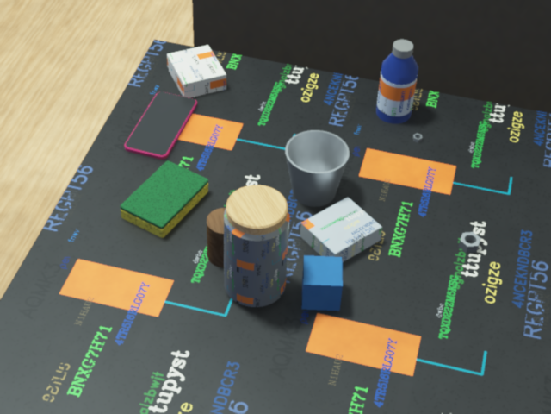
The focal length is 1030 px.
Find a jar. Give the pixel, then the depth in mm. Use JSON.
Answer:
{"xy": [256, 245], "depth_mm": 1239}

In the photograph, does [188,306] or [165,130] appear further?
[165,130]

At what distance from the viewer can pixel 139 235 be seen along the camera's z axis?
1.413 m

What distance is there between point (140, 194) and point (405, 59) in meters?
0.441

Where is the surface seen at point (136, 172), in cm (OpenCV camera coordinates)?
(-20.3, -5.0, 150.0)

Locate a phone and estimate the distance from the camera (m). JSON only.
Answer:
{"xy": [161, 125], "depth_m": 1.563}

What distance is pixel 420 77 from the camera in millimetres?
1930

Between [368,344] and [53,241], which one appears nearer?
[368,344]

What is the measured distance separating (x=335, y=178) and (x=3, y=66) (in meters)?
1.522

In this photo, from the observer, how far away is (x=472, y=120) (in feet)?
5.273

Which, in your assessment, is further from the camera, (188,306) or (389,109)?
(389,109)

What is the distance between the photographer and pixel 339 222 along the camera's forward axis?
1403 mm

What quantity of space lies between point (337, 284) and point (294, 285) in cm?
8.0

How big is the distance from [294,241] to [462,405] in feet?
1.081

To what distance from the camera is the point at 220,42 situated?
6.552 ft

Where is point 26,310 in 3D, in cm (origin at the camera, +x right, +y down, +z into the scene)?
(-31.9, 13.3, 131.4)

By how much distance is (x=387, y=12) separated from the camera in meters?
1.851

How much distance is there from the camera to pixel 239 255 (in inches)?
49.61

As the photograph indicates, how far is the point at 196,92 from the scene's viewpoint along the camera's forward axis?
1622mm
